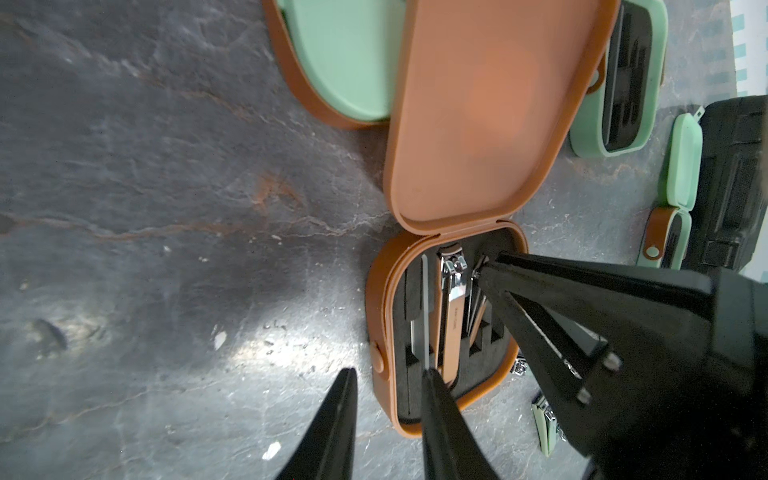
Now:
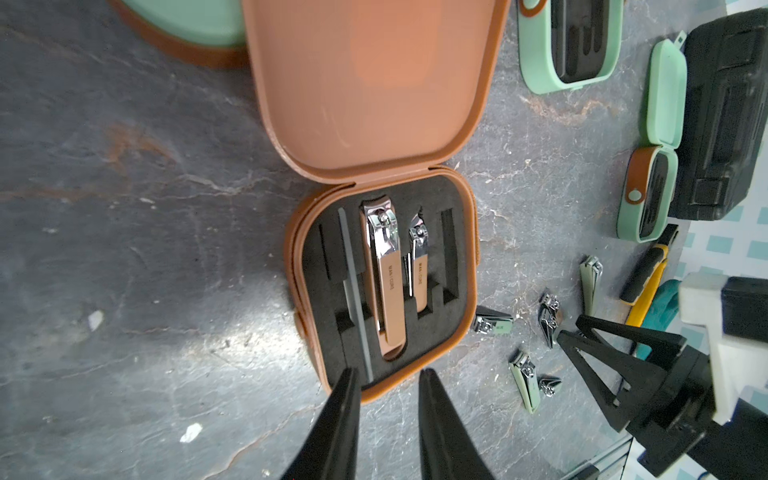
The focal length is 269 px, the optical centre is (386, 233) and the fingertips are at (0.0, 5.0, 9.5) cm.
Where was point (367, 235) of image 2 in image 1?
[441, 278]
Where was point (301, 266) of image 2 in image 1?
[391, 305]
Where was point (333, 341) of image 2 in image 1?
[401, 374]
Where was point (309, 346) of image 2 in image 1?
[383, 377]
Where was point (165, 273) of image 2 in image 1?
[278, 302]
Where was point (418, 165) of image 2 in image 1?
[489, 218]
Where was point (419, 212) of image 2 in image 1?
[482, 259]
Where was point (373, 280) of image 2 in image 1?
[440, 320]
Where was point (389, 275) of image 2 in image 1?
[454, 316]
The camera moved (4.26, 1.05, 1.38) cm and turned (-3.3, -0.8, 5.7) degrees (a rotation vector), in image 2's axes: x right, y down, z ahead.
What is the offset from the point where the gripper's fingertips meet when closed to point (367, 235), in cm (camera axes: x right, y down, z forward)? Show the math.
In image 1: (441, 278)
Lens distortion: small
Corrected for the turn = (441, 278) rotated by (3.3, 0.8, -5.7) degrees = (448, 257)
Parallax in x = 448 - 367 = 81 px
Pixels from centre = 448 - 386 = 62 px
Depth = (focal length * move right - pixels from centre * move ahead) / parallax = (269 * 4.26 - 62 * 1.38) / 81 = (1145.94 - 85.56) / 81 = 1060.38 / 81 = 13.1 cm
Right of the camera = (x - centre x) * depth / focal length = (367 - 386) * 13.1 / 269 = -0.9 cm
Down from the camera = (y - centre y) * depth / focal length = (235 - 233) * 13.1 / 269 = 0.1 cm
From the fingertips = (right, down, depth) - fingertips = (-0.9, 0.1, 13.1) - (0.0, 5.0, 9.5) = (-0.9, -4.9, 3.6) cm
Between the fingers? no
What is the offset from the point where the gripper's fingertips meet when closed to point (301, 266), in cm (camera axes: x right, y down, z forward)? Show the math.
In image 1: (391, 305)
Lens distortion: small
Corrected for the turn = (391, 305) rotated by (3.3, 0.8, -5.7) degrees = (401, 288)
Parallax in x = 401 - 301 = 100 px
Pixels from centre = 401 - 386 = 15 px
Depth = (focal length * move right - pixels from centre * move ahead) / parallax = (269 * 4.26 - 15 * 1.38) / 100 = (1145.94 - 20.7) / 100 = 1125.24 / 100 = 11.3 cm
Right of the camera = (x - centre x) * depth / focal length = (301 - 386) * 11.3 / 269 = -3.6 cm
Down from the camera = (y - centre y) * depth / focal length = (266 - 233) * 11.3 / 269 = 1.4 cm
From the fingertips = (right, down, depth) - fingertips = (-3.6, 1.4, 11.3) - (0.0, 5.0, 9.5) = (-3.6, -3.6, 1.8) cm
Between the fingers? no
